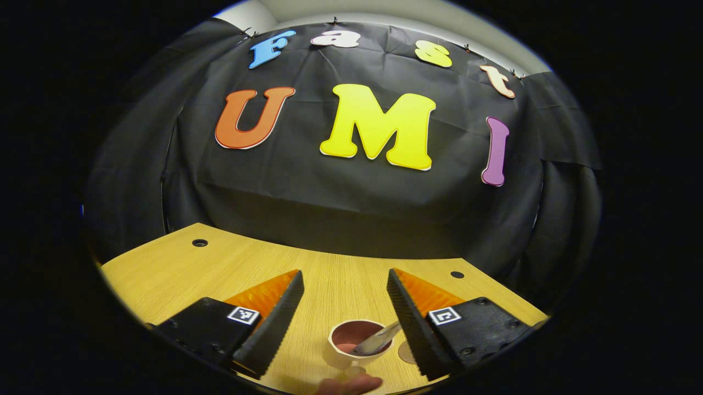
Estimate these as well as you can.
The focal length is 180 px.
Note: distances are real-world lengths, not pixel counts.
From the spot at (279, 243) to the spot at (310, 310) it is 31.8 cm.
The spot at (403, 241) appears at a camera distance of 54.8 cm.
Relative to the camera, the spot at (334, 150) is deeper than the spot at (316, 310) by 22.8 cm.
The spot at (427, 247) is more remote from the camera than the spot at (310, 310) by 28.9 cm.
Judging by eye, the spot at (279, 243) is 53.1 cm from the camera.
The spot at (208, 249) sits 35.5 cm from the camera.
